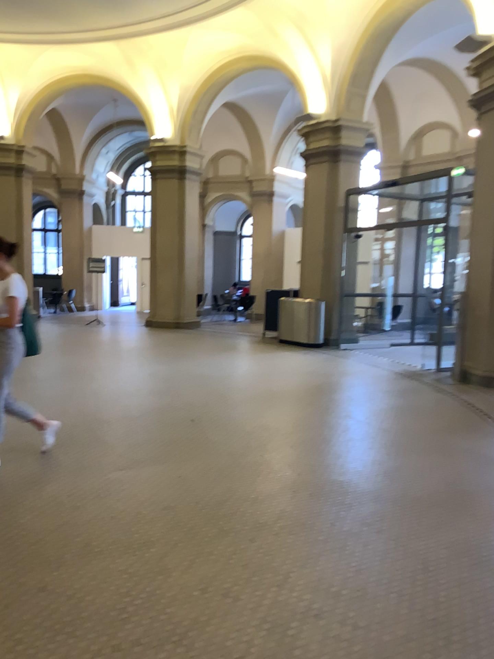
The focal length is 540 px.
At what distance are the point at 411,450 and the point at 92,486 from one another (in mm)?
2706

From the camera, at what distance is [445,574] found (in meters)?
2.85

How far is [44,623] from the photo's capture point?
236cm

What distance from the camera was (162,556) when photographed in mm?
2930

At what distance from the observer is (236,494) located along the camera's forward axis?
12.3 feet

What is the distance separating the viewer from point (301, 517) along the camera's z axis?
3.43 meters

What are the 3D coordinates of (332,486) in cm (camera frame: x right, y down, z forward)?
(62, 119, 394)

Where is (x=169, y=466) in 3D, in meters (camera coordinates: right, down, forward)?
(-0.59, 1.12, 4.23)

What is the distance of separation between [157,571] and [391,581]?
1193 millimetres

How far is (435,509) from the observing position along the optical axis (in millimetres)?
3635

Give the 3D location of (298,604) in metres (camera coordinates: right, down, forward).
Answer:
(0.24, 1.32, 2.54)

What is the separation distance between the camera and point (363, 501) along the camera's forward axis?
3701 millimetres

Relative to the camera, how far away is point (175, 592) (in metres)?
2.61

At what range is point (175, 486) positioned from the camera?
12.6ft
